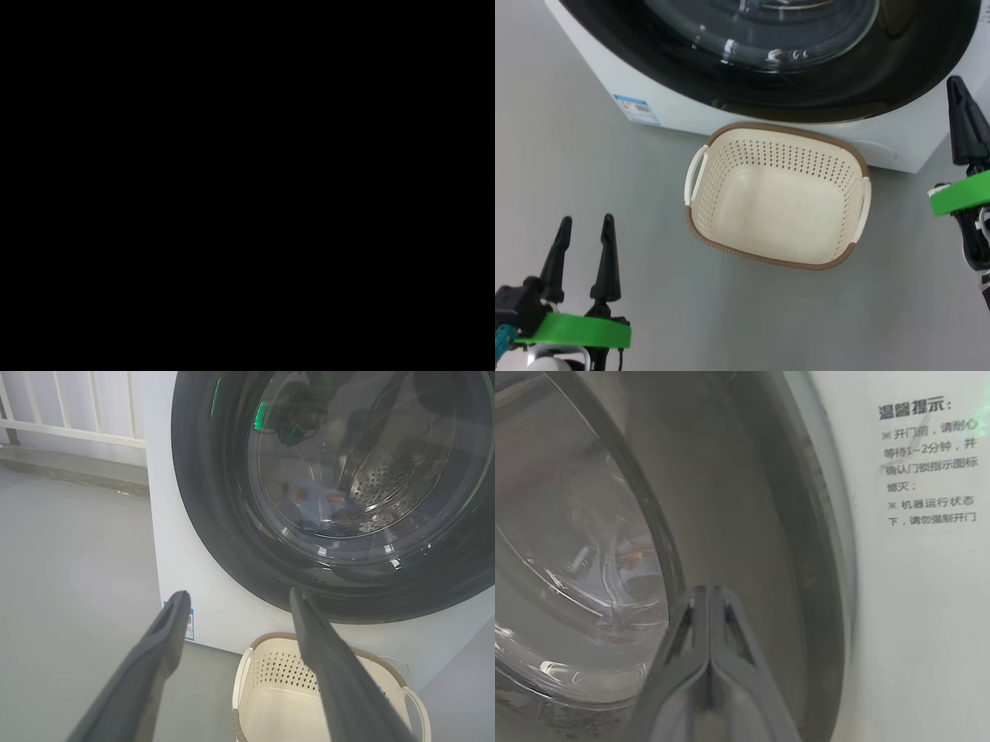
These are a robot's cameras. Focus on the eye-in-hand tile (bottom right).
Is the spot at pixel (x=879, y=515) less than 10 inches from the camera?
yes
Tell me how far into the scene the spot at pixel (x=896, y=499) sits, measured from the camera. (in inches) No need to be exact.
7 inches from the camera.
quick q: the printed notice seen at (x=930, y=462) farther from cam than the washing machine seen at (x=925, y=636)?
no
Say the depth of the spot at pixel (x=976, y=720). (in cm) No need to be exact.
21 centimeters, roughly.
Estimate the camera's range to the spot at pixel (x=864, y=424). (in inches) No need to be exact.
The depth is 6 inches.
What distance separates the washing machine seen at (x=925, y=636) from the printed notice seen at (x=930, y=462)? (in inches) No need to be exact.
The distance is about 3 inches.
